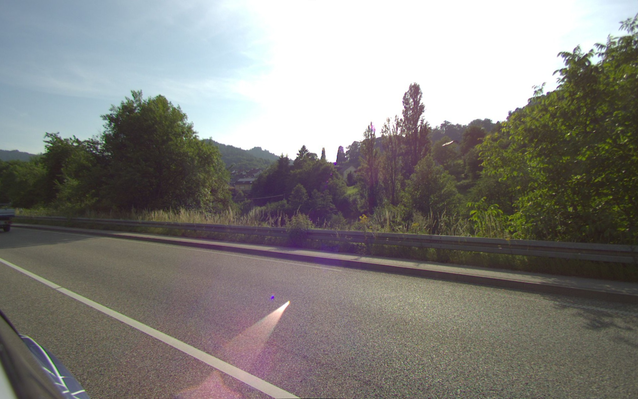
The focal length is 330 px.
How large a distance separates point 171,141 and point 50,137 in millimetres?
30058

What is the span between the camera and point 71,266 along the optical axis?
28.1 ft

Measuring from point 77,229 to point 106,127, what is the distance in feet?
22.7

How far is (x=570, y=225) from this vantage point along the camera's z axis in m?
6.72

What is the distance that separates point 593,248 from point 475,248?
199 cm

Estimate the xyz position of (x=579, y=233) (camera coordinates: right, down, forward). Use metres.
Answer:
(5.36, 0.68, 6.71)

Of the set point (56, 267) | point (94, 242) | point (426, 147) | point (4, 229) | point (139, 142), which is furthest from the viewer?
point (426, 147)

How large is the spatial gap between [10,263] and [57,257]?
1076 millimetres

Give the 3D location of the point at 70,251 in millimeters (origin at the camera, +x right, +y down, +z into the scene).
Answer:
(-8433, 1784, 11498)

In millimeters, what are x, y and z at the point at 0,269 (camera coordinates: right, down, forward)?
(-7790, 1729, 8247)

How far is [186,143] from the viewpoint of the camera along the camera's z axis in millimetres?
22020

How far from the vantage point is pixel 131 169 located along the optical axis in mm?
22300

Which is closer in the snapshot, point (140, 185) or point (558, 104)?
point (558, 104)

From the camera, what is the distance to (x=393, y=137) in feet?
247

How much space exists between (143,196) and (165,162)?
9.92 ft

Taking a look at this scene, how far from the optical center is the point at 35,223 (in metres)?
26.3

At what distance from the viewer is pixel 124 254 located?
10.2m

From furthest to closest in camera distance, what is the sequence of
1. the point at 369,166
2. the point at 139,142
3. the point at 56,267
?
the point at 369,166, the point at 139,142, the point at 56,267

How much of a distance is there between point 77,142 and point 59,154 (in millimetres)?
4188

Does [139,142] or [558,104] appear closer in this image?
[558,104]

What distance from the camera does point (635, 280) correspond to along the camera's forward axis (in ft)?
17.9

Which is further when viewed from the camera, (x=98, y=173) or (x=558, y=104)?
(x=98, y=173)

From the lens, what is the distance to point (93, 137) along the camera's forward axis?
85.5ft
